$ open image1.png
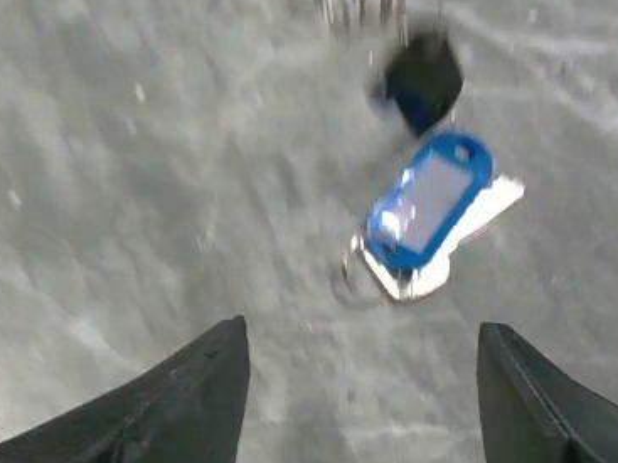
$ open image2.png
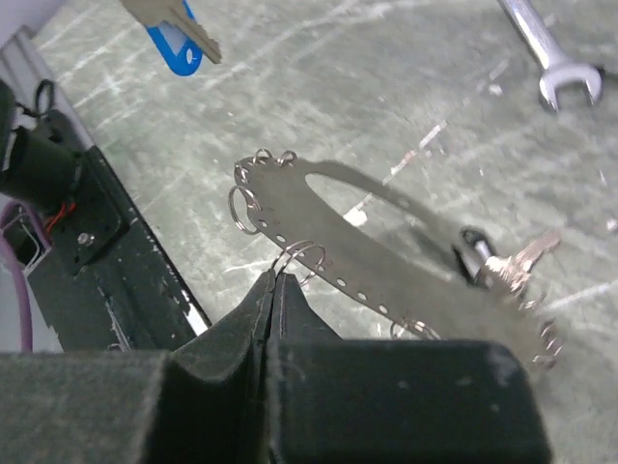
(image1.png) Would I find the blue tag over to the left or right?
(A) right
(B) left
(A) right
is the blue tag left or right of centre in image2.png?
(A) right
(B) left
(B) left
